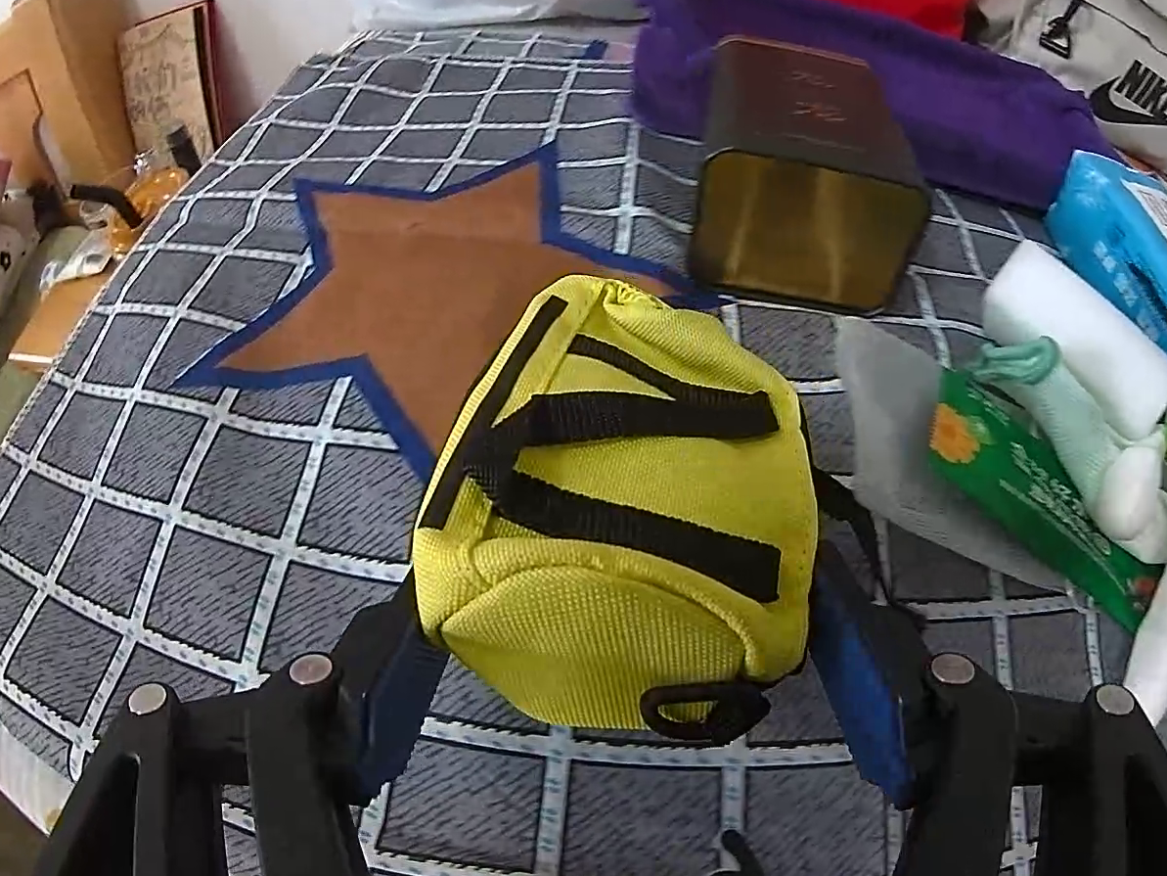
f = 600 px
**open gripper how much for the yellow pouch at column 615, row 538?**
6.8 centimeters.

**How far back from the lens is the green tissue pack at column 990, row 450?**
16.1 centimeters.

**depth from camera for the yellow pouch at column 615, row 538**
9.3 centimeters.

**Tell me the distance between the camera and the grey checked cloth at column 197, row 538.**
14.4 centimeters.

